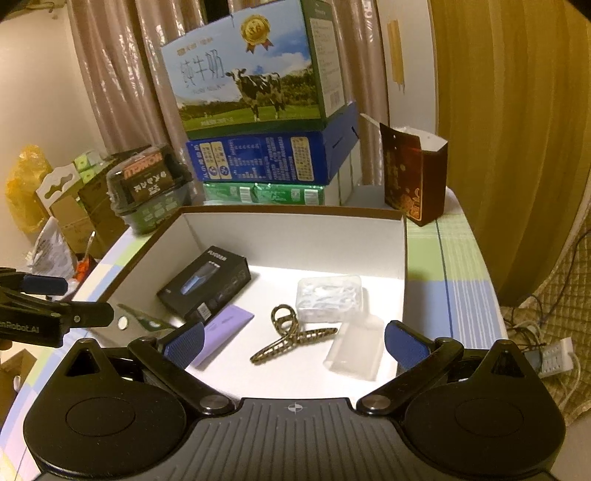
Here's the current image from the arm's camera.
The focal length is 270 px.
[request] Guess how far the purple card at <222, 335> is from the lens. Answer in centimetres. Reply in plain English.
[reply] The range from the camera to the purple card at <222, 335> is 34.8 cm.
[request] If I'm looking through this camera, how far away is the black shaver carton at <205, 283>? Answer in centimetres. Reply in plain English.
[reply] The distance between the lens and the black shaver carton at <205, 283> is 38.5 cm.
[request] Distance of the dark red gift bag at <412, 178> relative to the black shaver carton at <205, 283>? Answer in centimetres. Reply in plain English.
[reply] A straight line from the black shaver carton at <205, 283> to the dark red gift bag at <412, 178> would be 36.5 cm long.
